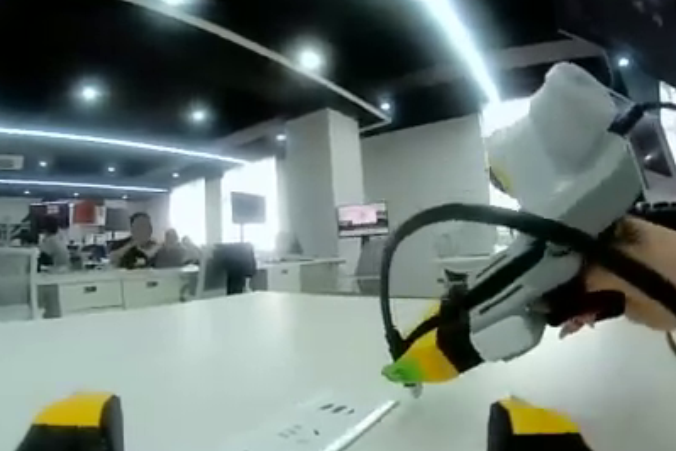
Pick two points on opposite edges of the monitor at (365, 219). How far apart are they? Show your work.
Actual size ≈ 59.6 cm
Opposite edges: (337, 222), (387, 217)
Size in the image = √((387 - 337)² + (222 - 217)²) = 50 px
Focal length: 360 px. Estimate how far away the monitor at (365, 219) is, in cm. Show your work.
Depth = focal length · actual size / size in the image = 360 · 59.6 / 50 = 429.1 cm
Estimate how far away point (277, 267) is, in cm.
291.6
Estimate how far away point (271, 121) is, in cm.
510.6
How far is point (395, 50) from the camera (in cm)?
335.3
